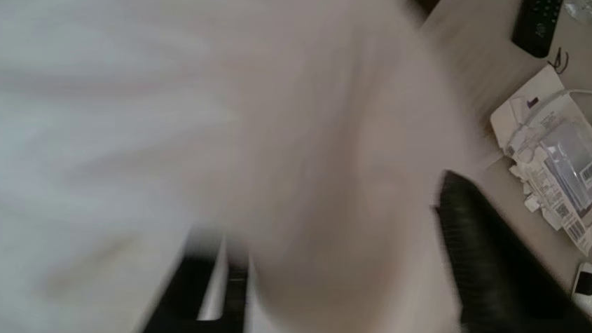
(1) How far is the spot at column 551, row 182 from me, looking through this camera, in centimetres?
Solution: 44.1 cm
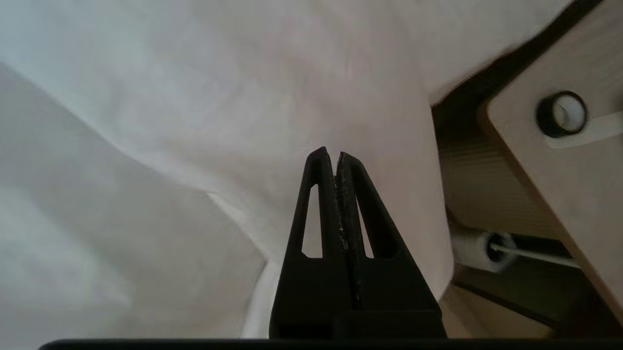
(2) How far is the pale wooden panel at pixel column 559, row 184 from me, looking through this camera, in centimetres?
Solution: 38.2 cm
